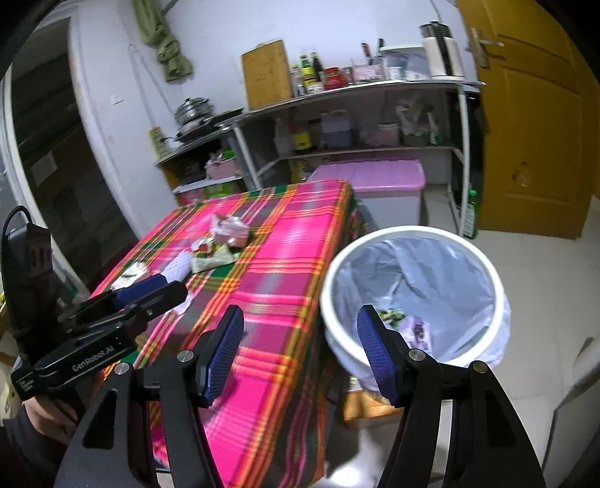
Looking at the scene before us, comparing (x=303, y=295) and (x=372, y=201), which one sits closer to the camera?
(x=303, y=295)

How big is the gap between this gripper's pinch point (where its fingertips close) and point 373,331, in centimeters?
4.9

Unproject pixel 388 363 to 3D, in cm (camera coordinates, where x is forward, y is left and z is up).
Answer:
(7.2, -3.3, -4.0)

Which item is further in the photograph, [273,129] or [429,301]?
[273,129]

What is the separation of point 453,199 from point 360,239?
109.6 cm

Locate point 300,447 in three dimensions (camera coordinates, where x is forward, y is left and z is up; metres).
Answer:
(0.189, -0.003, -0.217)

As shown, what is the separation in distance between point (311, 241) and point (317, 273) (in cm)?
6.8

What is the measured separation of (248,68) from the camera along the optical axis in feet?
3.565

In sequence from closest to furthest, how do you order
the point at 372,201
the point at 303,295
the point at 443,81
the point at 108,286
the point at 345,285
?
1. the point at 303,295
2. the point at 345,285
3. the point at 108,286
4. the point at 443,81
5. the point at 372,201

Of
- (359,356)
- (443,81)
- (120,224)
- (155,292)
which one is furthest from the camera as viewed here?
(120,224)

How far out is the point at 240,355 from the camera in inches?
8.48

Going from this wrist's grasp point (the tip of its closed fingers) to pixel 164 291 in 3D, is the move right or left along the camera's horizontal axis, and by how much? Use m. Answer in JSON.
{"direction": "left", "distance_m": 0.102}

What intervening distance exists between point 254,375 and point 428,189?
1448 millimetres

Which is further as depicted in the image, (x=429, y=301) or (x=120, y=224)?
(x=120, y=224)

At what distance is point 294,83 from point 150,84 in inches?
41.49

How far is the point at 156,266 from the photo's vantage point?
0.429m

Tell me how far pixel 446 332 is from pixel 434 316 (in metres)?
0.044

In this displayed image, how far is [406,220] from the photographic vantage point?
896 millimetres

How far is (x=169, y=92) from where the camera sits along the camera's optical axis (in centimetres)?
123.1

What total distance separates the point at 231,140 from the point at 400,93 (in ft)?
2.751

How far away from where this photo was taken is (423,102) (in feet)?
2.732

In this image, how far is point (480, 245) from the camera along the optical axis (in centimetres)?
83.9

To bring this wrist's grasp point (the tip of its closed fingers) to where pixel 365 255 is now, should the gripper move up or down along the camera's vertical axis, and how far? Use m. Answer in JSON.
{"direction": "up", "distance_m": 0.032}

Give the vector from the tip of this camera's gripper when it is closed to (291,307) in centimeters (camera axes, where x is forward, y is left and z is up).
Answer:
(12.2, 0.9, -2.4)

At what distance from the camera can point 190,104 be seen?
4.076 feet

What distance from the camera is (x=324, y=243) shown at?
0.330m

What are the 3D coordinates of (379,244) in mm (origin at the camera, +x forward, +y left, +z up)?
(353, -128, 13)
